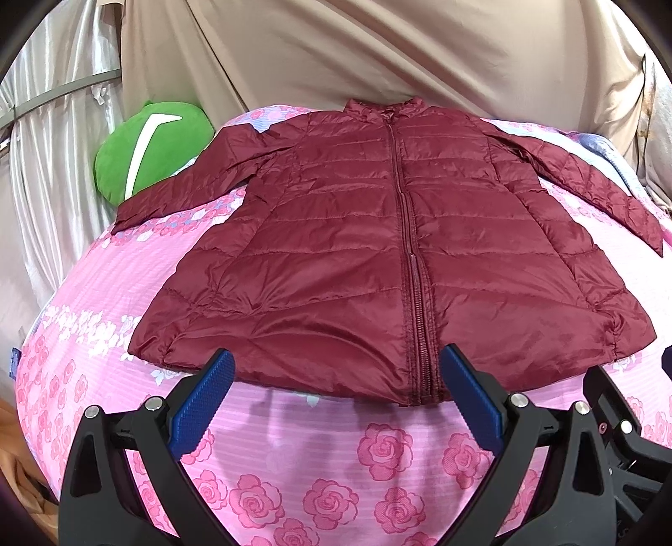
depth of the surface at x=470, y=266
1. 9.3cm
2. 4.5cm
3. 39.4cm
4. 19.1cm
4.
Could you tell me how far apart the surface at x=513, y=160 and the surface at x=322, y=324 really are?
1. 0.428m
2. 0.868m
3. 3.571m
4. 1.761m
1.
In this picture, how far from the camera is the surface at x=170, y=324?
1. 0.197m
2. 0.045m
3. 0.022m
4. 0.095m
1.
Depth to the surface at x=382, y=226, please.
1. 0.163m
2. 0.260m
2.
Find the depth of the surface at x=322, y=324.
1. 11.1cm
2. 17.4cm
2.
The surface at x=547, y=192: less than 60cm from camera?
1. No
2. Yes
2.
